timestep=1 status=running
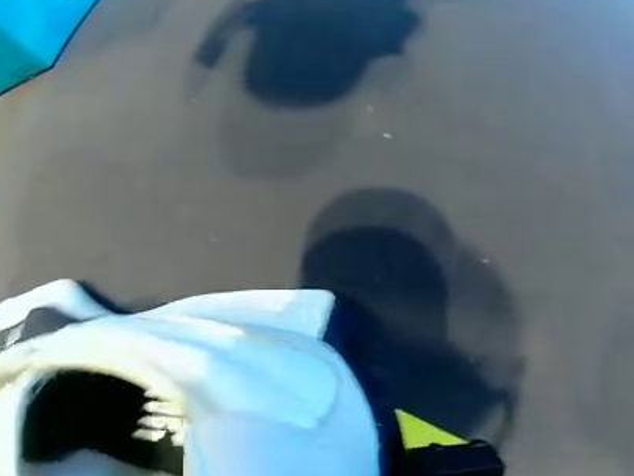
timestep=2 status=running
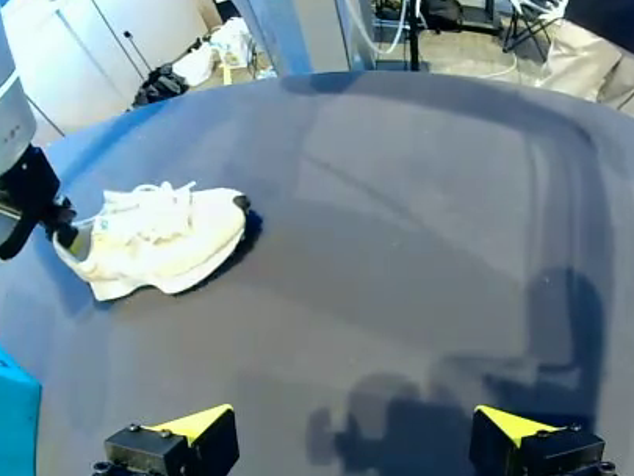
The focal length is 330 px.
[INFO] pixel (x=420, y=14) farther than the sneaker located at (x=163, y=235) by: 151 cm.
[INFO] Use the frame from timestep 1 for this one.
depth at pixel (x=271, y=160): 16 cm.
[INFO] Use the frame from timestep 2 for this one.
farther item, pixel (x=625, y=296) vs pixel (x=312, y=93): Pixel (x=312, y=93).
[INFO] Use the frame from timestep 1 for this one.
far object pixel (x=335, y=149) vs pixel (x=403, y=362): Pixel (x=335, y=149).
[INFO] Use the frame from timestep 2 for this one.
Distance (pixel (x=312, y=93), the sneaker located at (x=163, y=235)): 34 cm.
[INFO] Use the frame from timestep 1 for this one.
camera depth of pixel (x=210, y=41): 19 cm.
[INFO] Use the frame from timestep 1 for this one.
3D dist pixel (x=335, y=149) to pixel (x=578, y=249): 14 cm.
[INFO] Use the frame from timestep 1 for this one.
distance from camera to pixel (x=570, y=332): 13 cm.
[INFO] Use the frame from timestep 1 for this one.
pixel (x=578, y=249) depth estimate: 13 cm.
